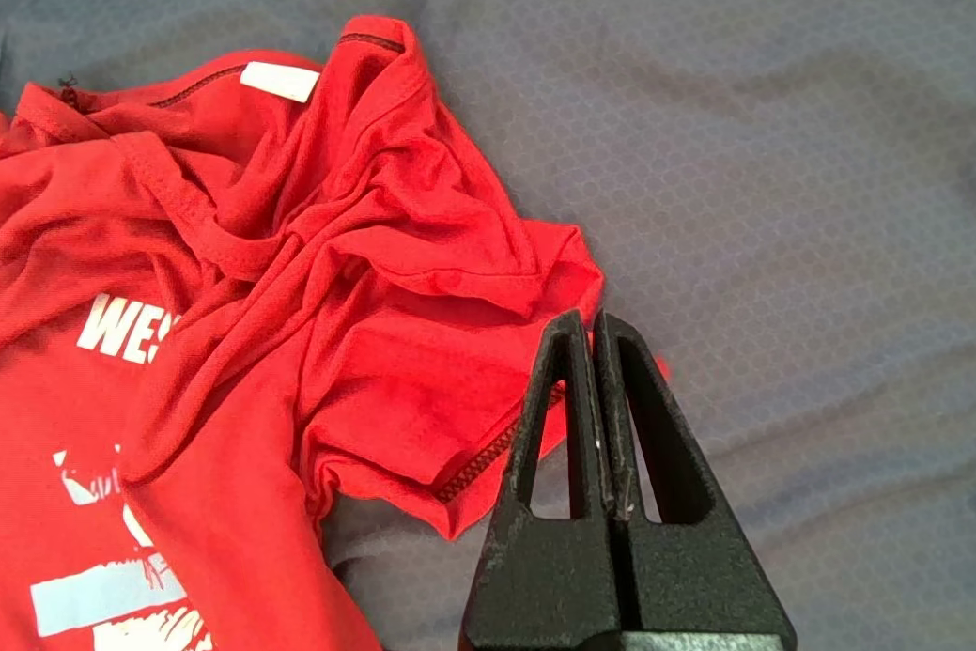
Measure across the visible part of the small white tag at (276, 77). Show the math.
True size ≈ 3.1 cm
Edges: (244, 68), (313, 88)
Apparent size = sqrt((313 - 244)^2 + (88 - 68)^2) = 72 px
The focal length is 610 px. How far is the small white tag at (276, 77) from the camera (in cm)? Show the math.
Depth = focal length * true size / apparent size = 610 * 3.1 / 72 = 26.3 cm
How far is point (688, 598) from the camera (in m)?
0.069
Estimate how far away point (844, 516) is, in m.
0.249
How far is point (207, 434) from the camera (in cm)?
24.4
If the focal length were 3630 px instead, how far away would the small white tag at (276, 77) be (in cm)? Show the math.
Depth = focal length * true size / apparent size = 3630 * 3.1 / 72 = 156.3 cm
